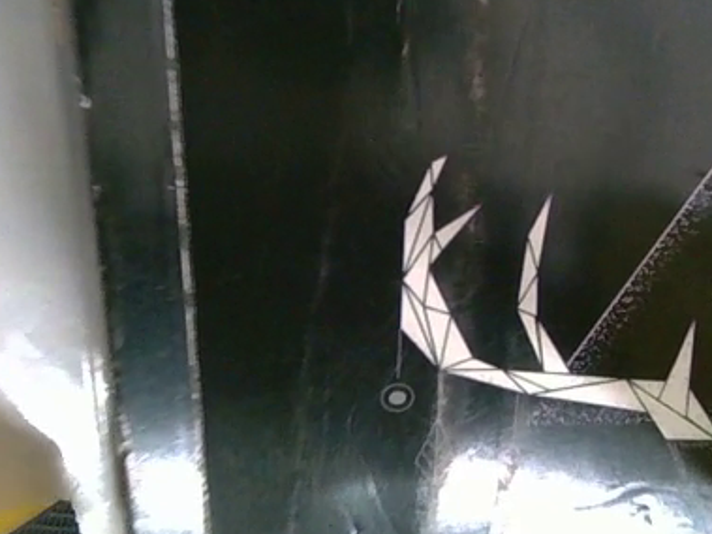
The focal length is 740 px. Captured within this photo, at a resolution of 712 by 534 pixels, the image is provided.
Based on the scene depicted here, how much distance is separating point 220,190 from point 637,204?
1.94 inches

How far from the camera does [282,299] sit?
0.299ft

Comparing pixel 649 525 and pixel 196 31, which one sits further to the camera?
pixel 649 525

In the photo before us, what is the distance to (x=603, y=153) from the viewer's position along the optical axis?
0.276ft

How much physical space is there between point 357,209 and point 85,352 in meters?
0.039

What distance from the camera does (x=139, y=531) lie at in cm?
10.5

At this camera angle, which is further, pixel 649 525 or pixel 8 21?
pixel 649 525

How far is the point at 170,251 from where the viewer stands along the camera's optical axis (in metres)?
0.090

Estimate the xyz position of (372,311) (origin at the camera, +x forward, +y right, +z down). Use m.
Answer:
(0.091, 0.002, 0.005)

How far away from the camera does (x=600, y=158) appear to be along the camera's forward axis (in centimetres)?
8.4

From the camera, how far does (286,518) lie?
103mm

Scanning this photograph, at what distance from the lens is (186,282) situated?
91 millimetres

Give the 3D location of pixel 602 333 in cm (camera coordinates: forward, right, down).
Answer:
(9.3, 3.2, 0.9)

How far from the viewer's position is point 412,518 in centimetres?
10.3

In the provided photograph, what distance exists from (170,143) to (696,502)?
0.087 meters

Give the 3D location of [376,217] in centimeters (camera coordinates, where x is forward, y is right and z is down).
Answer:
(8.7, 0.3, -0.6)

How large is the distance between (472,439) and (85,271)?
2.10 inches

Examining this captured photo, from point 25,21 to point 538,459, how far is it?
0.266 ft

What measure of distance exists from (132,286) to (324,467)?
34 mm

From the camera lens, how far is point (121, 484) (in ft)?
0.345
